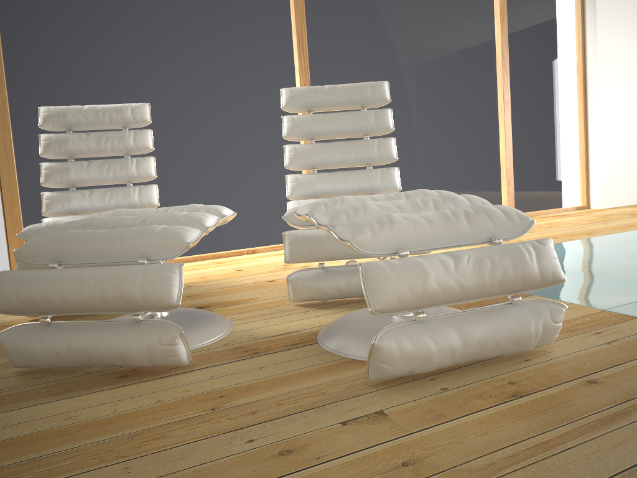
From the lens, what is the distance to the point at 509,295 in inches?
56.6

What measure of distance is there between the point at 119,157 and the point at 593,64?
418 centimetres

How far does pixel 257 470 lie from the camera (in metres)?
0.98

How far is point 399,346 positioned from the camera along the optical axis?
1275 millimetres

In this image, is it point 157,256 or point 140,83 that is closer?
point 157,256

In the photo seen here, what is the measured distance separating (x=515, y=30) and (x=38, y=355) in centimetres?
450

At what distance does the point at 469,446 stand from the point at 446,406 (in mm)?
176

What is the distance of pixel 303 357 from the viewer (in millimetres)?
1563

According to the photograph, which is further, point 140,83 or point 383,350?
point 140,83

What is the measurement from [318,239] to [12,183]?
6.66 ft

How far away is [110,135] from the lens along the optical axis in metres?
2.91

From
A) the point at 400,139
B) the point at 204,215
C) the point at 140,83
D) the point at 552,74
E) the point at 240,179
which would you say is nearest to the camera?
the point at 204,215

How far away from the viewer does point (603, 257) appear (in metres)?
2.73

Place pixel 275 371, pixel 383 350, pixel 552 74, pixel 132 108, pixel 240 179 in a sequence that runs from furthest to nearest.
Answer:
pixel 552 74, pixel 240 179, pixel 132 108, pixel 275 371, pixel 383 350

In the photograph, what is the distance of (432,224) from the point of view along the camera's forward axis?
4.70ft

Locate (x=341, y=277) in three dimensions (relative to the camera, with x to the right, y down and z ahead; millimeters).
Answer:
(90, 214, 2133)

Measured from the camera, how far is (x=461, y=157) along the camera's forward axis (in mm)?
4530

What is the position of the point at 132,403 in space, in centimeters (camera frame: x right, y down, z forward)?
(-44, 43, 132)

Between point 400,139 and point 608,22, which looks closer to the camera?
point 400,139

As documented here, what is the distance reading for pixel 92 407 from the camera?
1311 millimetres

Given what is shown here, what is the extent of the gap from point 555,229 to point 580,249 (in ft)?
3.01

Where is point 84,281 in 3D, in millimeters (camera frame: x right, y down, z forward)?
(-636, 161, 1502)

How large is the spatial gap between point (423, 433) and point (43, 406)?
35.9 inches
